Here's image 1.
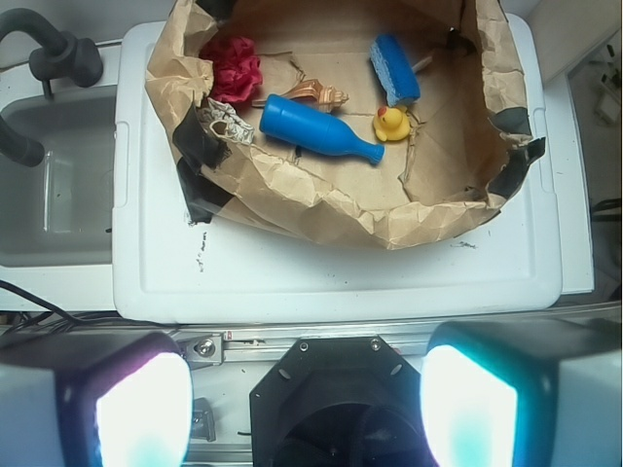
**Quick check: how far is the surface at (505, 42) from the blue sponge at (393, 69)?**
roughly 3.9 inches

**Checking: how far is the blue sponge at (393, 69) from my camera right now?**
roughly 11.0 inches

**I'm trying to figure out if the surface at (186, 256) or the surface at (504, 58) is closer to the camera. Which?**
the surface at (504, 58)

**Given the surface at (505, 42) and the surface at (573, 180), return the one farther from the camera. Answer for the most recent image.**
the surface at (573, 180)

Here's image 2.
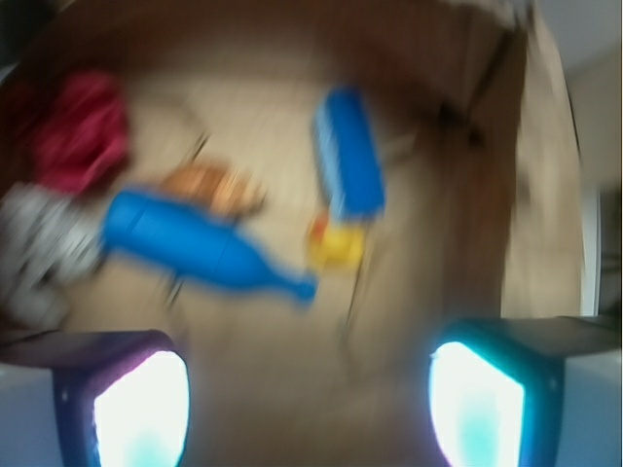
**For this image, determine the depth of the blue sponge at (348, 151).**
roughly 6.8 inches

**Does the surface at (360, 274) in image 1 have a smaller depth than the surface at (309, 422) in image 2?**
nope

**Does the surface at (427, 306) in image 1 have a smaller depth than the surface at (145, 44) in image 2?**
nope

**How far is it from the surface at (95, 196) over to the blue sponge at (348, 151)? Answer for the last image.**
roughly 5.6 inches

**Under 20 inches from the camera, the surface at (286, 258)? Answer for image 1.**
yep

